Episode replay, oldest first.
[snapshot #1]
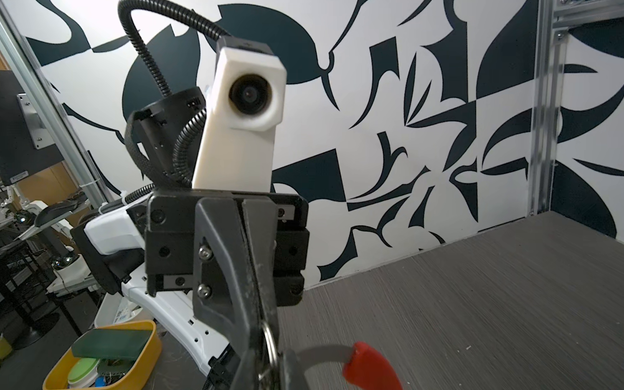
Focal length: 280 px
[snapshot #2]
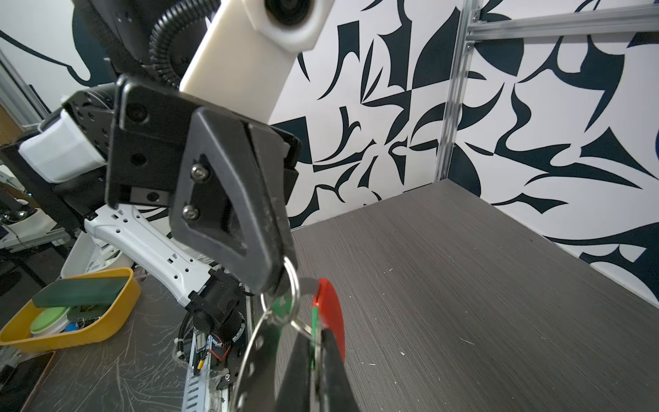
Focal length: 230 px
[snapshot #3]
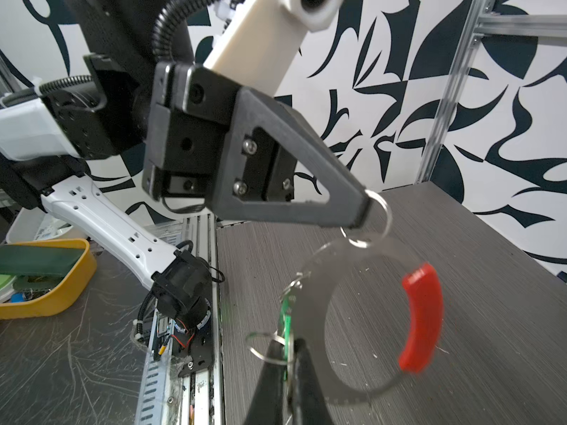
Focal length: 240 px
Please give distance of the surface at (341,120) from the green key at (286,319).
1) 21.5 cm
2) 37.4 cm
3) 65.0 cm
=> 3) 65.0 cm
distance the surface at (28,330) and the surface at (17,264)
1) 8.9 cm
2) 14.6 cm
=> 2) 14.6 cm
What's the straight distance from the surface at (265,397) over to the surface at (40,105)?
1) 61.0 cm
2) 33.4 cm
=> 2) 33.4 cm
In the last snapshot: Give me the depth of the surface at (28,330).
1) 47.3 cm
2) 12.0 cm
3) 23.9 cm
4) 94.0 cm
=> 1) 47.3 cm
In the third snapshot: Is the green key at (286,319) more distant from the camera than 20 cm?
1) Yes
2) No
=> 2) No
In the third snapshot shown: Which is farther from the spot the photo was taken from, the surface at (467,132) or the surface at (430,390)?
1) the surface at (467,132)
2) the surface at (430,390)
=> 1) the surface at (467,132)
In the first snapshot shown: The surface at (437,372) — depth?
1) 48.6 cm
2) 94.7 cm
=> 1) 48.6 cm
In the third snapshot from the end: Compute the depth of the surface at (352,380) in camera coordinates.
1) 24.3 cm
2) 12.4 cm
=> 2) 12.4 cm
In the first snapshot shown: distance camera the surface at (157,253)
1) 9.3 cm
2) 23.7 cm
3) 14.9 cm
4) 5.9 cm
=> 3) 14.9 cm
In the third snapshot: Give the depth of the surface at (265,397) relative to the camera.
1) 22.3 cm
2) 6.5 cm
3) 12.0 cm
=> 2) 6.5 cm
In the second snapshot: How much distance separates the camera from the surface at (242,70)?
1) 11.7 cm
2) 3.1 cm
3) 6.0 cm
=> 1) 11.7 cm
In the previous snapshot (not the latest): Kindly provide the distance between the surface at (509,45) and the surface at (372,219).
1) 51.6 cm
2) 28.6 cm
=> 1) 51.6 cm
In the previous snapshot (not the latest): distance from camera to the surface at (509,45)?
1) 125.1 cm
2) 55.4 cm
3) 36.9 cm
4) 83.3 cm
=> 2) 55.4 cm
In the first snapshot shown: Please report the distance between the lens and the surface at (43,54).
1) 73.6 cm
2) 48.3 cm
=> 2) 48.3 cm
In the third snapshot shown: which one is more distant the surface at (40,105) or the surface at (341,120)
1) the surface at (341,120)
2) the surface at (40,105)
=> 1) the surface at (341,120)
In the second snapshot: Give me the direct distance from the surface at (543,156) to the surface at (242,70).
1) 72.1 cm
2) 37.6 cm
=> 1) 72.1 cm
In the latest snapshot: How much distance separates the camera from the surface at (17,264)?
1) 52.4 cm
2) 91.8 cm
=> 1) 52.4 cm
